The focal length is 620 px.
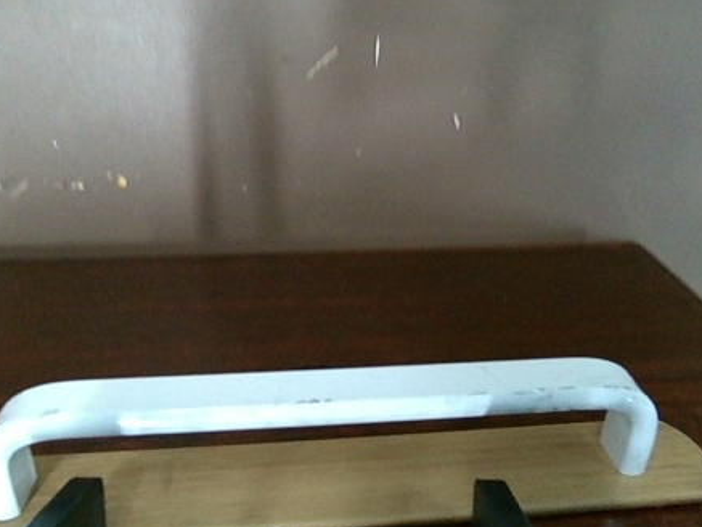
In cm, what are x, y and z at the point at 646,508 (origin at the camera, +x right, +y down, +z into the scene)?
(8.0, 6.6, 17.0)

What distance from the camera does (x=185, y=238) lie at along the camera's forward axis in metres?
0.287

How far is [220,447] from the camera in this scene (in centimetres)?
17.6

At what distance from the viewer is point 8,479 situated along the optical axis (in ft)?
0.475

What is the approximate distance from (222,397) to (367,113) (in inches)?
6.29

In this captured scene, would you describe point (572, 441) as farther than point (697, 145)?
No

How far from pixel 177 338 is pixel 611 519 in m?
0.152

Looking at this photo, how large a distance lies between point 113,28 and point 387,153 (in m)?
0.124

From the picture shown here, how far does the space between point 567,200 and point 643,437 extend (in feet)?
0.521

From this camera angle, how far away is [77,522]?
0.439ft

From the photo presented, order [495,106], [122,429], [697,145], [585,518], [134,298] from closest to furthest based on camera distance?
[122,429], [585,518], [134,298], [495,106], [697,145]

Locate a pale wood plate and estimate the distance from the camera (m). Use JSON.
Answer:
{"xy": [294, 487], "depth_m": 0.164}

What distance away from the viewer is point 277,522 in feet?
0.508

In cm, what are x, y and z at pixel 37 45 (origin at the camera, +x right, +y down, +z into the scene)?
(-12.3, -8.5, 23.8)

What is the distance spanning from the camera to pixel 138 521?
0.502 feet

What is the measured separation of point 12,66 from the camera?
0.241 m

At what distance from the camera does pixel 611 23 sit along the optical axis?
0.264 metres

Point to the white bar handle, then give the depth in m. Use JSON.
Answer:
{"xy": [328, 394], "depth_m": 0.151}

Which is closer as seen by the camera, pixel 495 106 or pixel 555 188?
pixel 495 106
